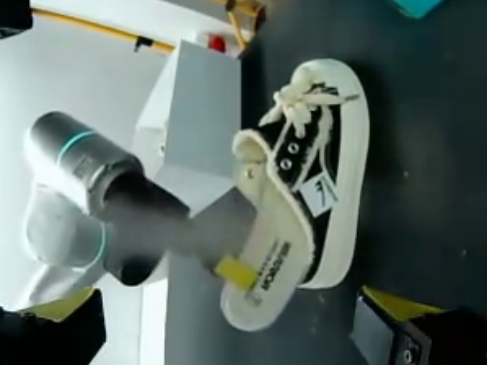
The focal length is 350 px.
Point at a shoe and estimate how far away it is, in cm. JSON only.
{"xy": [303, 158], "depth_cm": 32.3}
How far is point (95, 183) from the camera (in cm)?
37.5
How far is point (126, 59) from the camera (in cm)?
206.6
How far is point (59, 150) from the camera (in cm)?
41.2
